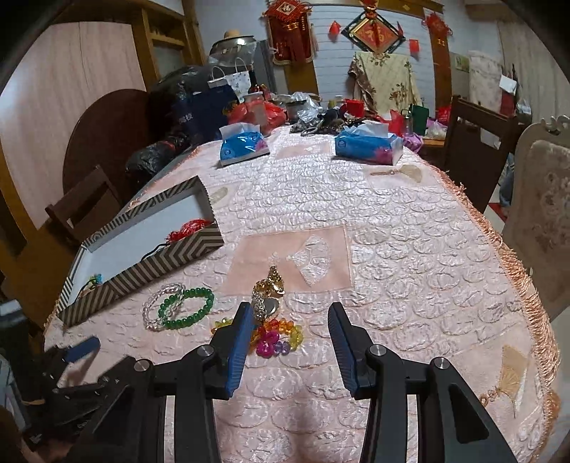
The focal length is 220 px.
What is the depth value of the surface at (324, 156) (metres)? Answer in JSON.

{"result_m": 0.458}

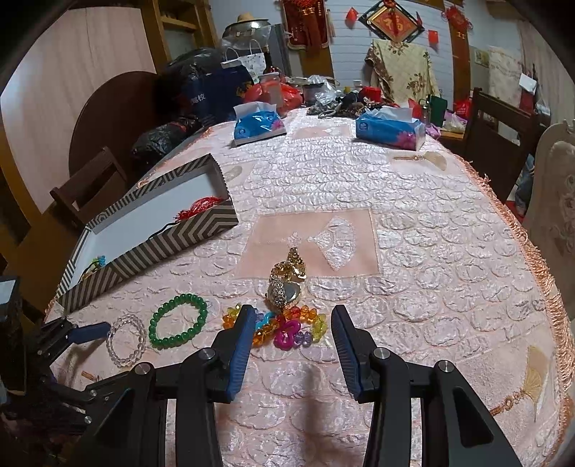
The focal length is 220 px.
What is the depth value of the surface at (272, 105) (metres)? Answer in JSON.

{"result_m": 0.474}

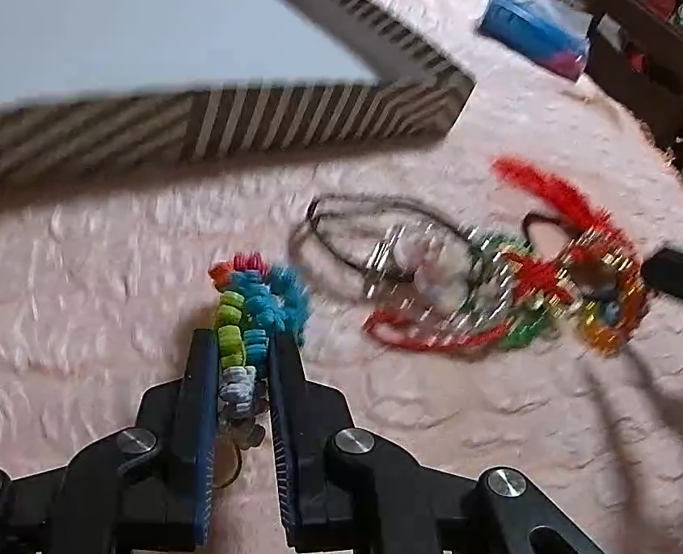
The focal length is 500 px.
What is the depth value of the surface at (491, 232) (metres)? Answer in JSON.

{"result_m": 0.242}

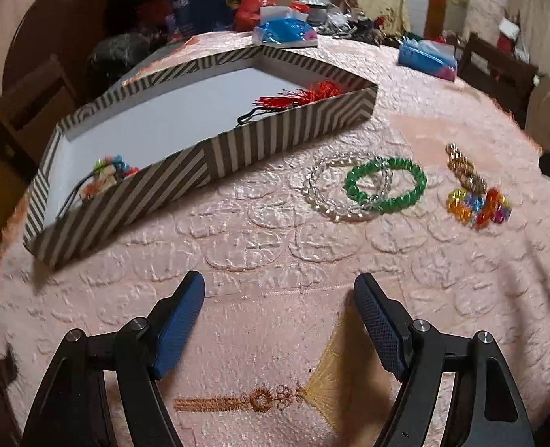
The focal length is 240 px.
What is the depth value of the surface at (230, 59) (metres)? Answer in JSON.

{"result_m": 0.301}

